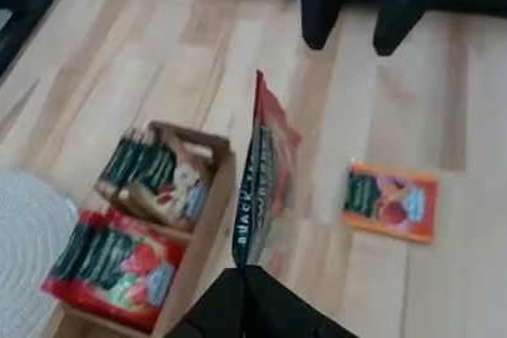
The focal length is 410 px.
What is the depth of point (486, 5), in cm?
43.8
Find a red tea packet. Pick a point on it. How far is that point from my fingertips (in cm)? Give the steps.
Where the fingertips would meet: at (245, 287), depth ≈ 11.0 cm
Red tea packet: at (112, 274), depth ≈ 28.0 cm
Ahead = object depth − fingertip depth = 28.0 − 11.0 = 17.0 cm
Right of the fingertips ≈ -7.6 cm
Down from the fingertips ≈ 2.1 cm
Straight-line distance = √(ahead² + right² + down²) = √(17.0² + (-7.6)² + 2.1²) = 18.7 cm
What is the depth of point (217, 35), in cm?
46.3
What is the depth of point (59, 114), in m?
0.43
